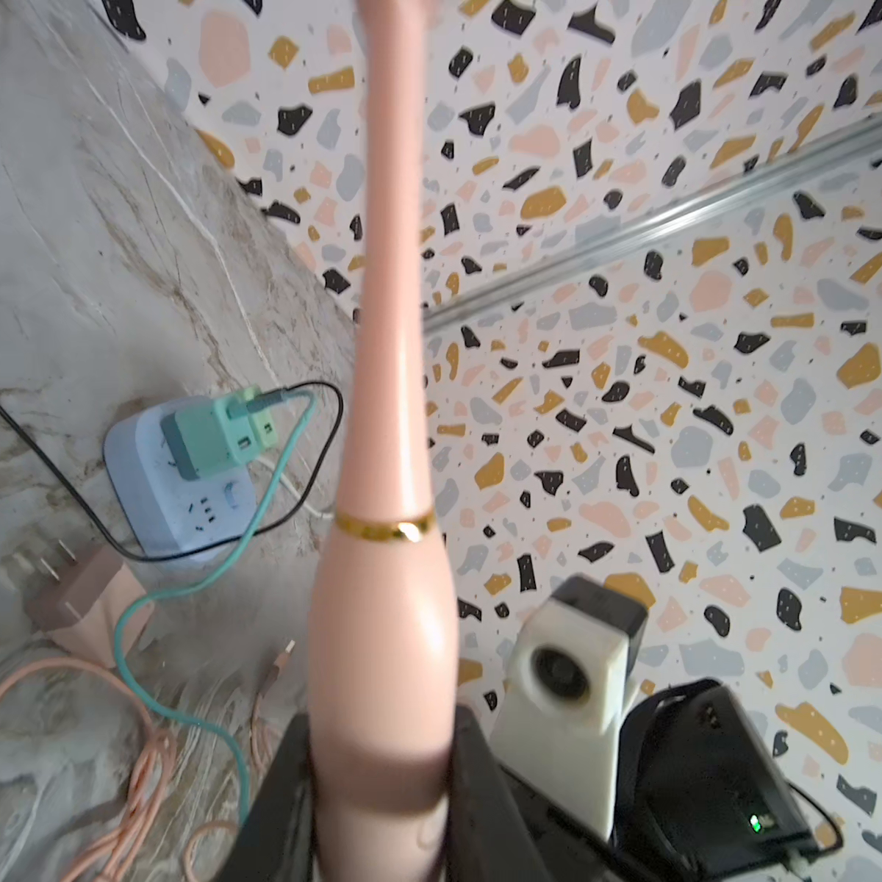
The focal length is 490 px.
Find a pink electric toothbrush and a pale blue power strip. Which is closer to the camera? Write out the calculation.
Pink electric toothbrush: at (384, 635), depth ≈ 6.6 cm
Pale blue power strip: at (178, 512), depth ≈ 29.8 cm
Compare the depths: 6.6 < 29.8
Closer to the camera: pink electric toothbrush
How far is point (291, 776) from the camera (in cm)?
7.5
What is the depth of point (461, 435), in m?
0.842
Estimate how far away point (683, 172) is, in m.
0.714
